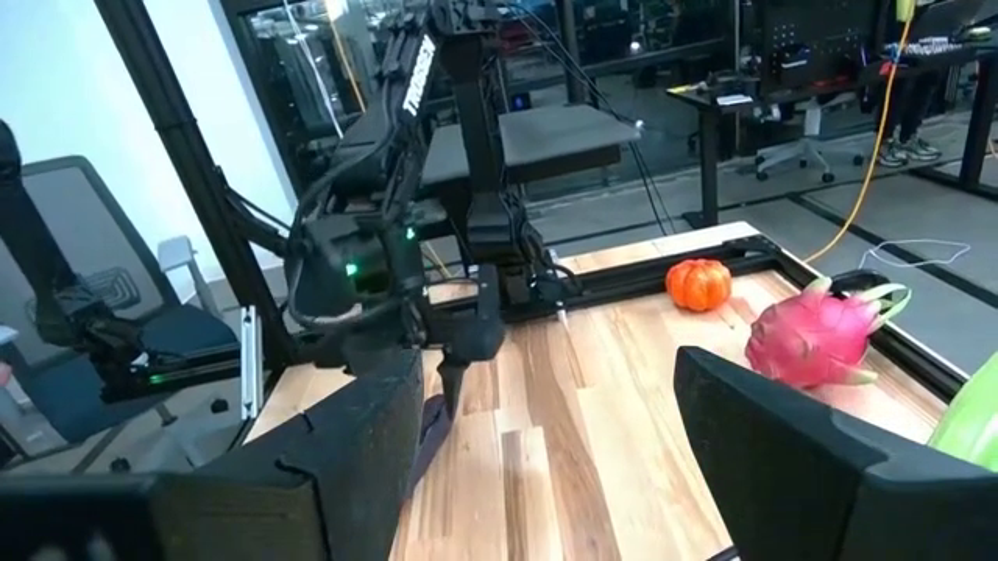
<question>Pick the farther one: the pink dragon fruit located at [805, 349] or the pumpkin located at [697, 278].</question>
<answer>The pumpkin is further away.</answer>
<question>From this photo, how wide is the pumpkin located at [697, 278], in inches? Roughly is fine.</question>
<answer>The pumpkin located at [697, 278]: about 3 in.</answer>
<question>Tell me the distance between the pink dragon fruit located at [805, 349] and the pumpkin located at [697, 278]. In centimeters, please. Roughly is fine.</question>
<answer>Close to 20 cm.</answer>
